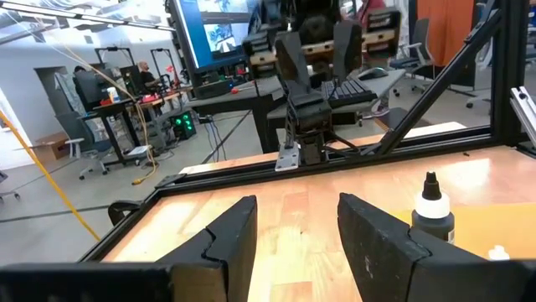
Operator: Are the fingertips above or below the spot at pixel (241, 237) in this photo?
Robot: above
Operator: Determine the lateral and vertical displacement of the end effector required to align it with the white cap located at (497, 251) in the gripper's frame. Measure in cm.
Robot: 19 centimetres right and 11 centimetres down
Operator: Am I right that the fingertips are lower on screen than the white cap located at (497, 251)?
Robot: no
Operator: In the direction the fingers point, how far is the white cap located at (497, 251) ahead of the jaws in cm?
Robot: 10 centimetres
